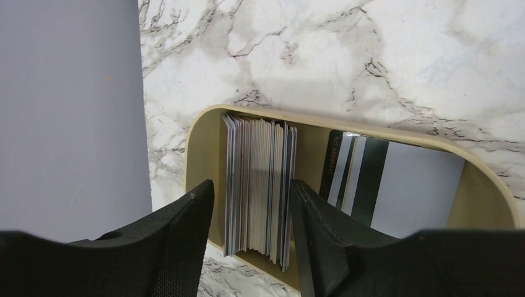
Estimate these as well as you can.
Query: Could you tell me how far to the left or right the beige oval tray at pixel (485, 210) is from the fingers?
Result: right 0.116 meters
